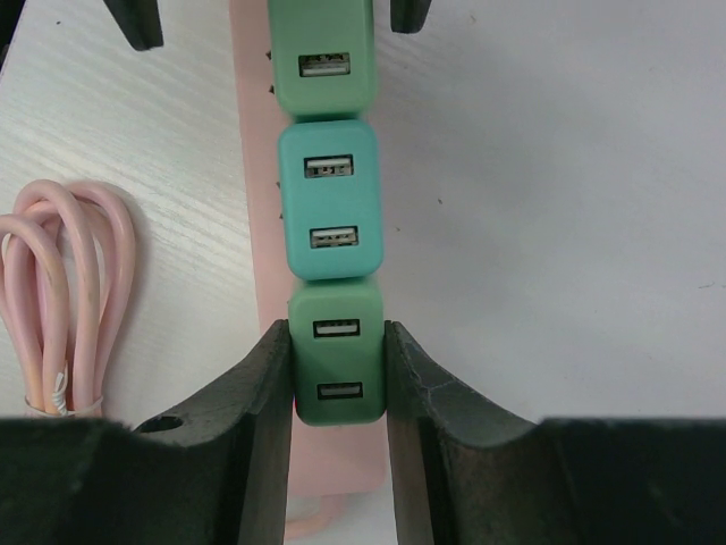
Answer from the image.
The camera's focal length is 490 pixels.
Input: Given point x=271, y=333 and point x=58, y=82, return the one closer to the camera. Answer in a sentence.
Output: Between point x=271, y=333 and point x=58, y=82, the one more in the foreground is point x=271, y=333.
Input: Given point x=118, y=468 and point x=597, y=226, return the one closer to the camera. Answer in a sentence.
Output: Between point x=118, y=468 and point x=597, y=226, the one more in the foreground is point x=118, y=468.
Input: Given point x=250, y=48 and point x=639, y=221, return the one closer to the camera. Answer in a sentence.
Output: Between point x=250, y=48 and point x=639, y=221, the one more in the foreground is point x=250, y=48.
